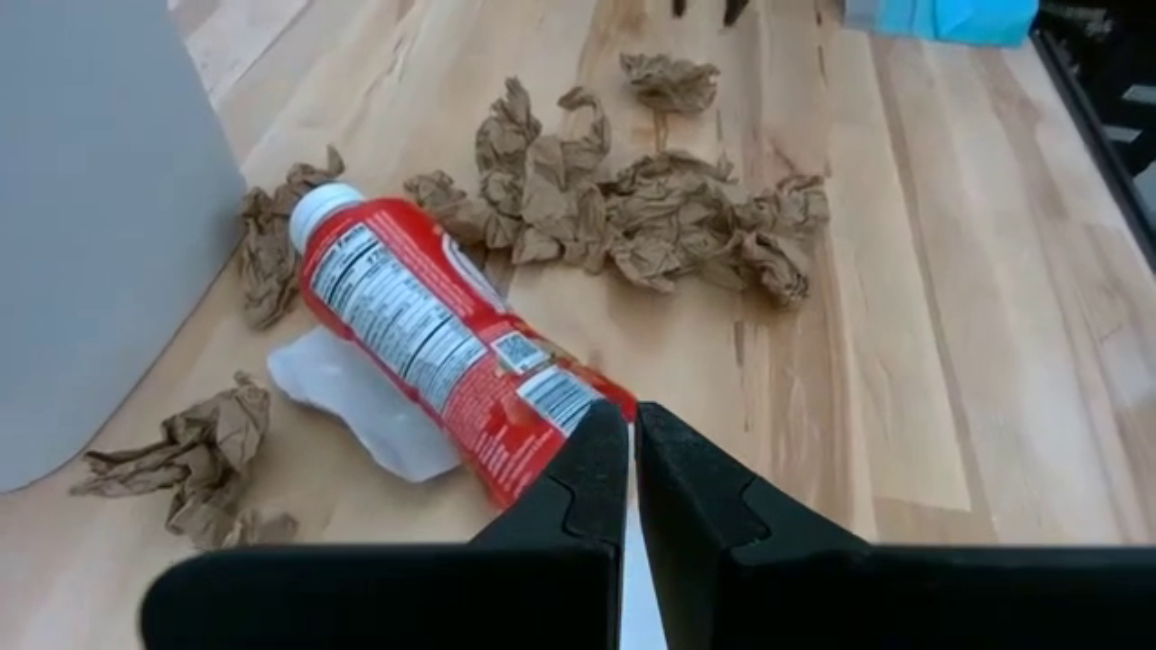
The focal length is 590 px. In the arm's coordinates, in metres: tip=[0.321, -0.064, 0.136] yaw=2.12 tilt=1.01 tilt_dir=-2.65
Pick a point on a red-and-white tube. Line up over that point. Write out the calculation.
Red-and-white tube: pixel (443, 343)
Going straight down, the gripper lands at: (579, 607)
Gap right in the image ≈ -0.054 m
Gap up in the image ≈ 0.074 m
Image right, in the arm's axes = (cos(yaw), sin(yaw)) = (cos(2.12), sin(2.12)) = (-0.522, 0.853)
Image up, in the arm's axes = (-sin(yaw), cos(yaw)) = (-0.853, -0.522)
Move = gap right × image right + gap up × image up = -0.054 × (-0.522, 0.853) + 0.074 × (-0.853, -0.522) = (-0.035, -0.085) m
Target = tip + move = (0.321, -0.064) + (-0.035, -0.085) = (0.286, -0.149) m
Length of the move = √((-0.035)² + (-0.085)²) = 0.092 m
Already lined up (within 0.02 m)? 0.092 ≥ 0.02, so no
